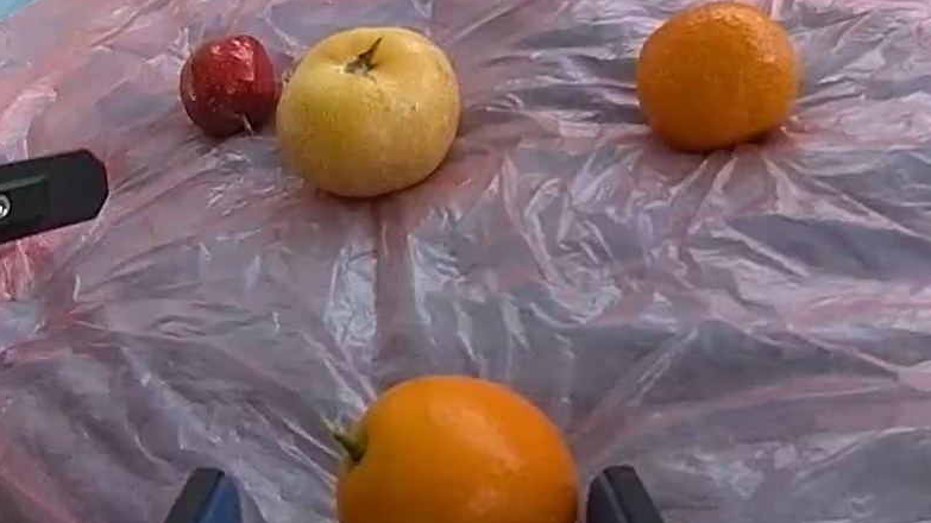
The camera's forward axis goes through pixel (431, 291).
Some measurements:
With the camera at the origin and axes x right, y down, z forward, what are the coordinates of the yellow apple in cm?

(-1.1, -4.9, 19.0)

